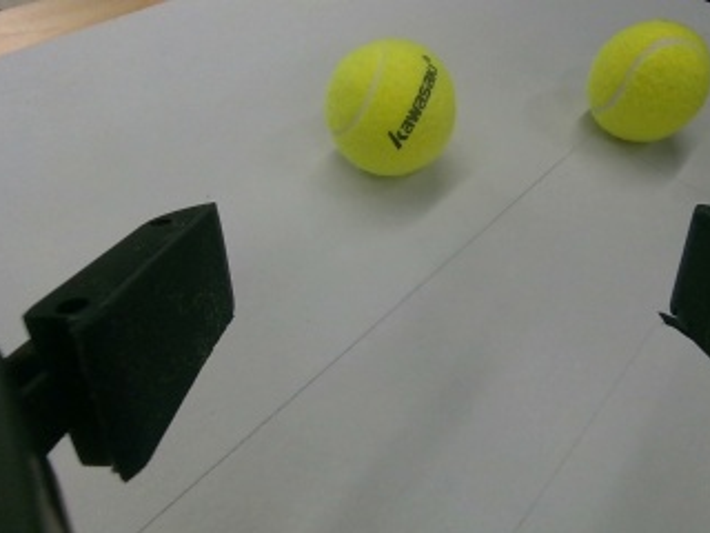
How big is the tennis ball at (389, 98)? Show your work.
Physical span ≈ 6.1 cm
Edges: (389, 41), (389, 174)
Span in pixels = 174 - 41 = 133 px
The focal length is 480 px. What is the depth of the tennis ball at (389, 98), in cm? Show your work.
Distance from the camera = focal length * physical span / span in pixels = 480 * 6.1 / 133 = 22.0 cm
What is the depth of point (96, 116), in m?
0.269
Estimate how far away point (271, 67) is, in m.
0.312
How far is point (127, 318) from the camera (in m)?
0.065
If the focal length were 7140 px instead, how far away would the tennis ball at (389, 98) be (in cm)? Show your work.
Distance from the camera = focal length * physical span / span in pixels = 7140 * 6.1 / 133 = 327.5 cm
